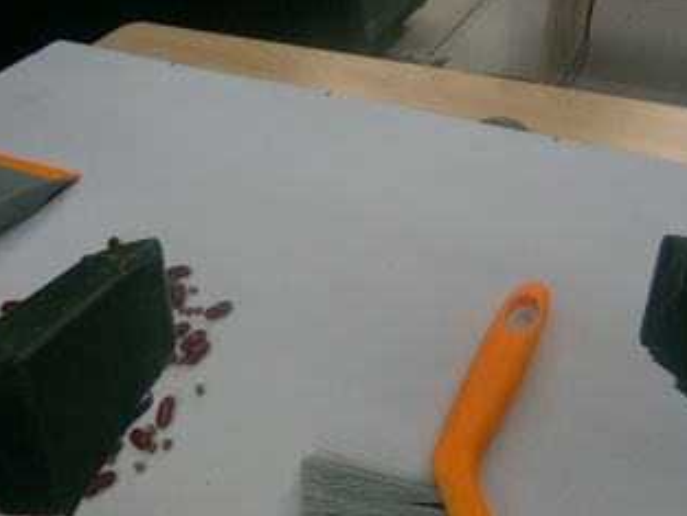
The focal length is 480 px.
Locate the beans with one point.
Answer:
(176,356)

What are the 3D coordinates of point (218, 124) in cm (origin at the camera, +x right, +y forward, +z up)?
(-10.9, 42.7, 11.8)

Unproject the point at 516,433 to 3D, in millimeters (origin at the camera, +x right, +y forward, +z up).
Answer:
(80, 214, -81)

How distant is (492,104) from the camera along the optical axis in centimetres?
41.6

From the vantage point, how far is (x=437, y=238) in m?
0.299

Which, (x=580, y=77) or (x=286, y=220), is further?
(x=580, y=77)

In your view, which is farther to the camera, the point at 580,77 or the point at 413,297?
the point at 580,77

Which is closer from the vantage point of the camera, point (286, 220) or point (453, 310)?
point (453, 310)

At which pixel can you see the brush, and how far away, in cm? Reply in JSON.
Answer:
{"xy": [483, 398], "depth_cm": 21.5}

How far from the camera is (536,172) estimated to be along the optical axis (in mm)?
324

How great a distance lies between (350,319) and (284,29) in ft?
4.625

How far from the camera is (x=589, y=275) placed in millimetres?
262

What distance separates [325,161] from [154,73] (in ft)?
0.860

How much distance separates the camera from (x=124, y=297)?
7.4cm

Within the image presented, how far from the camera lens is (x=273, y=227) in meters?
0.330

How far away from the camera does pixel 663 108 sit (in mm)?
374

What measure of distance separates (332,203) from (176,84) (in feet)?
0.847

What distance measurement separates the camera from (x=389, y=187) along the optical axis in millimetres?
337

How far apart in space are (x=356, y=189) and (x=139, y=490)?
22.0 cm
